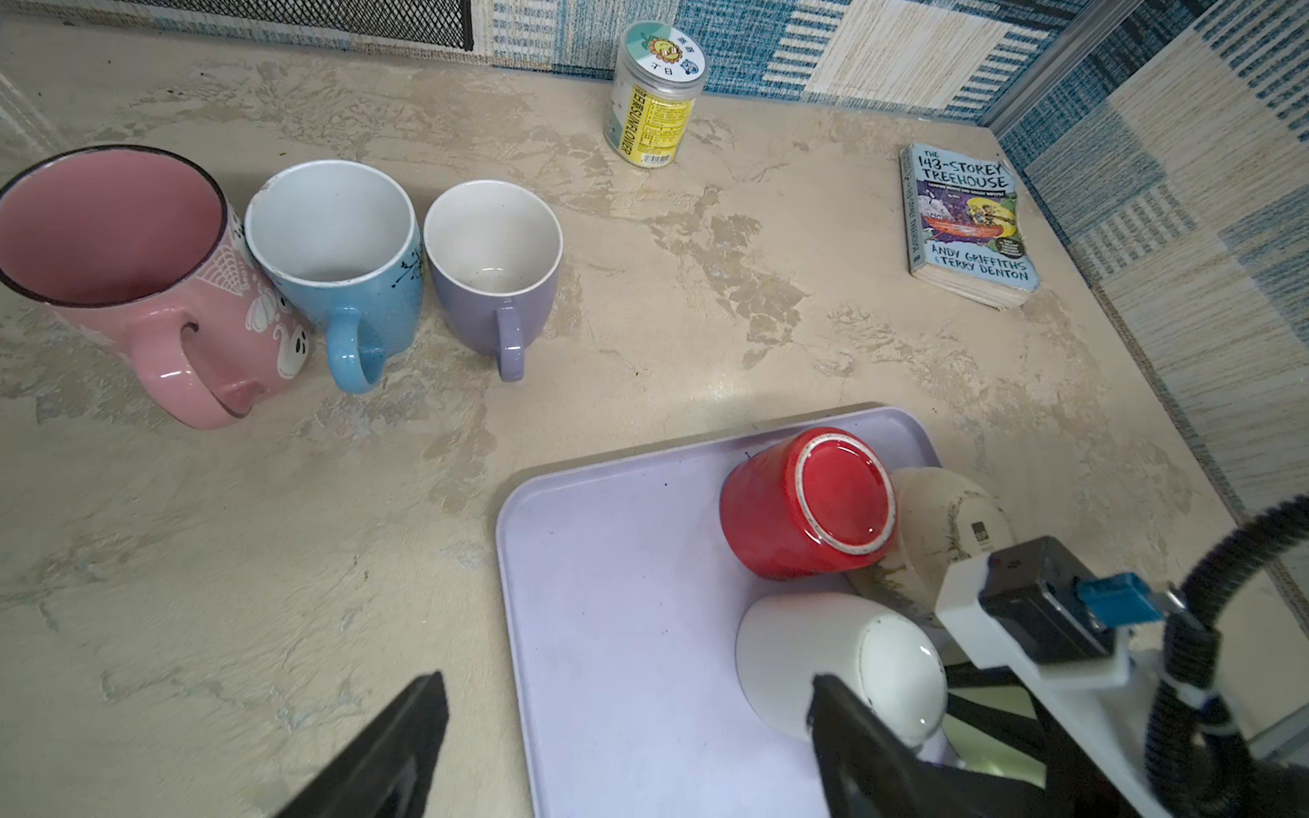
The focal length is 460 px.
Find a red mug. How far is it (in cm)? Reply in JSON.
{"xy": [806, 504], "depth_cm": 27.2}
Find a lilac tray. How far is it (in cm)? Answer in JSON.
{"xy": [629, 589], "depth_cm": 31.1}
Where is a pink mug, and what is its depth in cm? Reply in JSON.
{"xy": [120, 225], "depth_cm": 23.8}
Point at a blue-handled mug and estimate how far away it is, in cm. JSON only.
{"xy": [493, 234], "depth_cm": 34.6}
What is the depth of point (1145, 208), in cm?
58.2
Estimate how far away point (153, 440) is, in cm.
28.0
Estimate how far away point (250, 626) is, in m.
0.257
